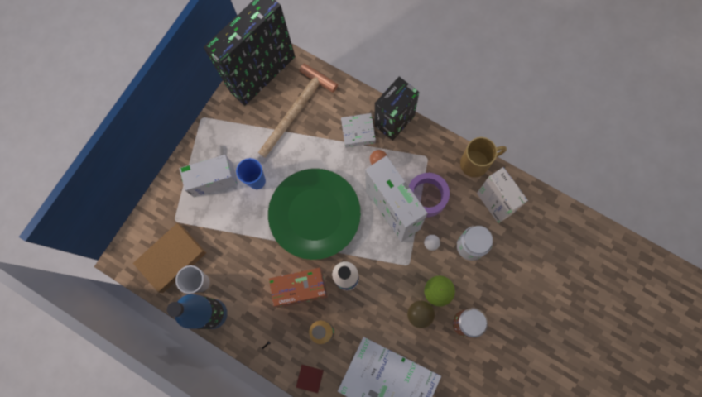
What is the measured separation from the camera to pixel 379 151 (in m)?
1.549

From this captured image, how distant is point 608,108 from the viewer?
2.393 m

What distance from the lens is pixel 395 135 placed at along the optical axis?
157.3 centimetres

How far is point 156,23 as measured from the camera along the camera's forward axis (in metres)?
2.546

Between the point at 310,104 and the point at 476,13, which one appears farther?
the point at 476,13

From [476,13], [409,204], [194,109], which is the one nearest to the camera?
[409,204]

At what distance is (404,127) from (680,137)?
1376mm

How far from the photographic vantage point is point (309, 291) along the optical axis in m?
1.441

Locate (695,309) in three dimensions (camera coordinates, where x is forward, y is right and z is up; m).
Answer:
(1.478, 0.848, -0.274)

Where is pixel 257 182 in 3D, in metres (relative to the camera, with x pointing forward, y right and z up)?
(1.501, -0.232, 0.040)

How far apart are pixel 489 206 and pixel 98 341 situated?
0.947 meters

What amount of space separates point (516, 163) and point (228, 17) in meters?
1.245

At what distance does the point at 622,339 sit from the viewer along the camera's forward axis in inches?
57.84

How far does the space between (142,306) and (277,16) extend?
34.27 inches

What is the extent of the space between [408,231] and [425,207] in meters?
0.162

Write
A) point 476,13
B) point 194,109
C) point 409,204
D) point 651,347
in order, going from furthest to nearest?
point 476,13
point 194,109
point 651,347
point 409,204

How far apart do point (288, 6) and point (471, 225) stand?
57.13 inches

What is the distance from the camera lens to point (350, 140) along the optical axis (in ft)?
5.169

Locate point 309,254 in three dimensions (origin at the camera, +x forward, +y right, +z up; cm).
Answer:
(152.5, -10.6, -14.2)

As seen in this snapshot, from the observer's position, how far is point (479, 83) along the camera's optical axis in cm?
243.6

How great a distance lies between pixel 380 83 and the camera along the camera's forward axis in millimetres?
2451

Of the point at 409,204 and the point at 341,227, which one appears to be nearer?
the point at 409,204
